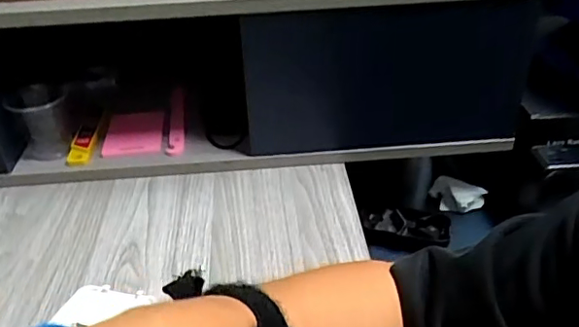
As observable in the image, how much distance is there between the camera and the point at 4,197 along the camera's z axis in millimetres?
616

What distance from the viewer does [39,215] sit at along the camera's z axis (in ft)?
1.942

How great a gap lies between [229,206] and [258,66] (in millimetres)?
150

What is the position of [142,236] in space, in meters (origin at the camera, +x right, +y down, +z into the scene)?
(-0.145, 0.071, 0.551)

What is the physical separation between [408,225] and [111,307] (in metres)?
0.371

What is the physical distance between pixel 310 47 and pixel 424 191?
0.867 ft

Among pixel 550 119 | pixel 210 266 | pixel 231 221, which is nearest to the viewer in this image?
pixel 210 266

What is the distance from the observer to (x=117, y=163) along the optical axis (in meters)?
0.639

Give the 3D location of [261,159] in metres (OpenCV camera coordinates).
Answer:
(-0.032, -0.005, 0.644)

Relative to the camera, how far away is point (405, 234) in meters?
0.689

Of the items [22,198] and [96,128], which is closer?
[22,198]

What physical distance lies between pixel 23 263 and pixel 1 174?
150 mm

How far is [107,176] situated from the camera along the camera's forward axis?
24.97 inches

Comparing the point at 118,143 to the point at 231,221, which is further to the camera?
the point at 118,143

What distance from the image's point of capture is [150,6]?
1.753 feet

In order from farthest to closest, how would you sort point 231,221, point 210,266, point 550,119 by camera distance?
point 550,119 > point 231,221 > point 210,266

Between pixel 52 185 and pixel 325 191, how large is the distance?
307 mm

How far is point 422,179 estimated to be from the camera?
71.0cm

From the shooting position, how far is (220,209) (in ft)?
1.923

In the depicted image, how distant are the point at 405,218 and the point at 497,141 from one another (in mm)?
142

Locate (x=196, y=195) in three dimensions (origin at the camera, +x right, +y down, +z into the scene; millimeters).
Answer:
(-101, 34, 609)

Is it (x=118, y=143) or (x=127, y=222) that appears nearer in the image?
(x=127, y=222)

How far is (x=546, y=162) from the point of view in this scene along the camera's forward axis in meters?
0.634
